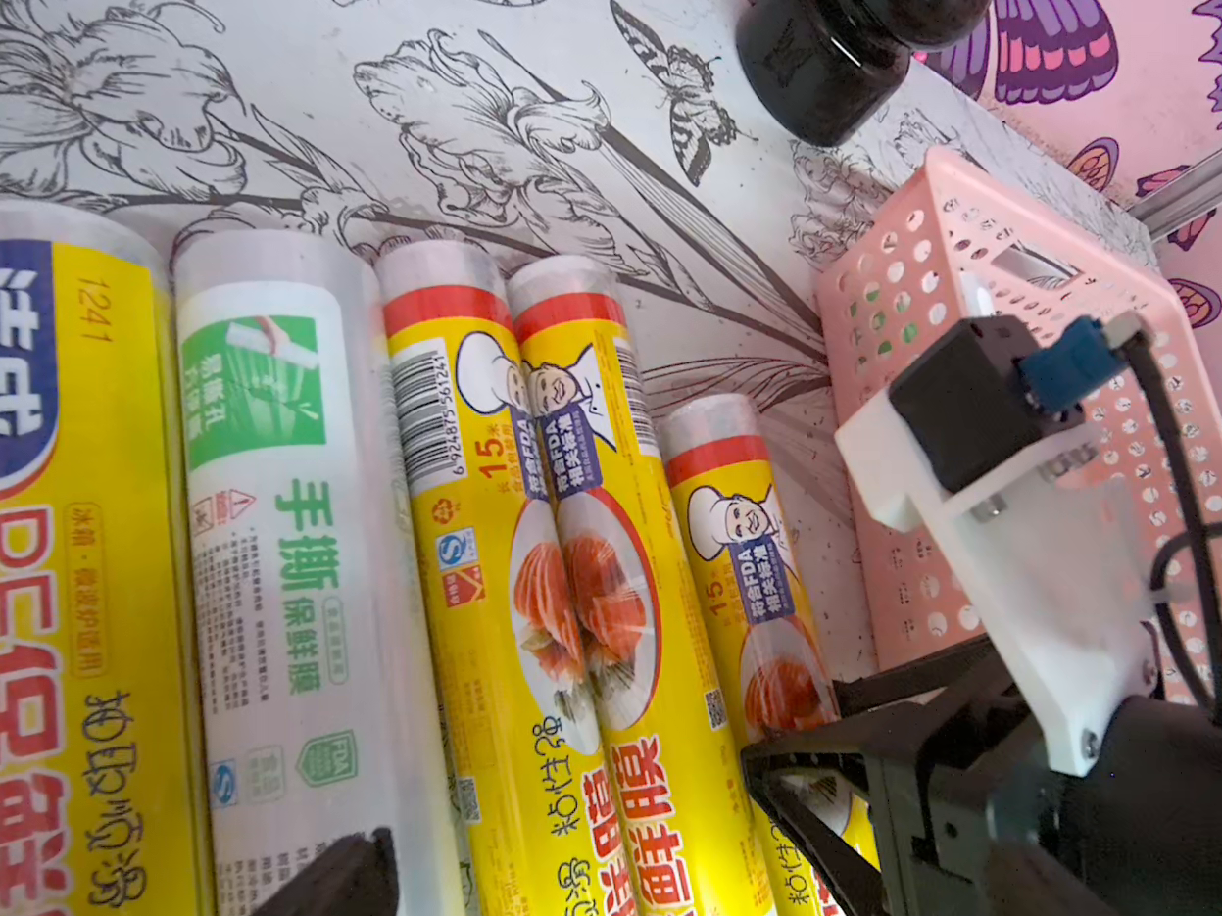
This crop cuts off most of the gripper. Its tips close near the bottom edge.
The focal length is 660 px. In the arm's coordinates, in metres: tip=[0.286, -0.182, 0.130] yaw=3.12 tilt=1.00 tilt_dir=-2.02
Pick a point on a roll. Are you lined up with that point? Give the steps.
Roll: at (315, 635)
Where the gripper would land if lowered straight down: (494, 847)
Offset right in the picture: about -0.050 m
Offset up in the picture: about 0.041 m
Picture right, in the arm's axes = (cos(yaw), sin(yaw)) = (cos(3.12), sin(3.12)) = (-1.000, 0.022)
Picture up, in the arm's axes = (-sin(yaw), cos(yaw)) = (-0.022, -1.000)
Move = offset right * picture right + offset up * picture up = -0.050 * (-1.000, 0.022) + 0.041 * (-0.022, -1.000) = (0.049, -0.042) m
New position = tip + move = (0.286, -0.182) + (0.049, -0.042) = (0.335, -0.224) m
Length of the move = sqrt(0.049^2 + (-0.042)^2) = 0.065 m
Lined up (within 0.02 m)? 0.065 >= 0.02, so no
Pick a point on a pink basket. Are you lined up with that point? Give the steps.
Pink basket: at (915, 284)
Where the gripper would land if lowered straight down: (494, 847)
Offset right in the picture: about 0.149 m
Offset up in the picture: about 0.205 m
Picture right, in the arm's axes = (cos(yaw), sin(yaw)) = (cos(3.12), sin(3.12)) = (-1.000, 0.022)
Picture up, in the arm's axes = (-sin(yaw), cos(yaw)) = (-0.022, -1.000)
Move = offset right * picture right + offset up * picture up = 0.149 * (-1.000, 0.022) + 0.205 * (-0.022, -1.000) = (-0.154, -0.202) m
New position = tip + move = (0.286, -0.182) + (-0.154, -0.202) = (0.132, -0.384) m
Length of the move = sqrt((-0.154)^2 + (-0.202)^2) = 0.254 m
Lined up (within 0.02 m)? 0.254 >= 0.02, so no
